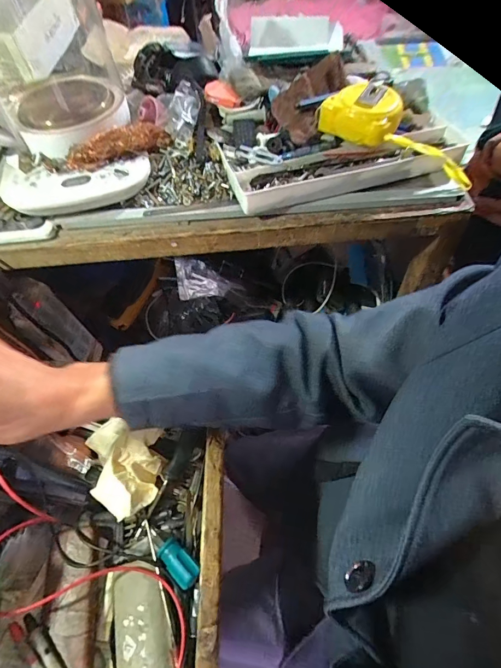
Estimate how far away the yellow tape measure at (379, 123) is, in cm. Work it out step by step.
Endpoints: (316, 120), (471, 184)
Actual span ≈ 19.4 cm
Span in pixels = √((471 − 316)² + (184 − 120)²) = 168 px
Focal length ≈ 370 px
Depth = focal length × actual span ÷ span in pixels = 370 × 19.4 ÷ 168 = 42.7 cm
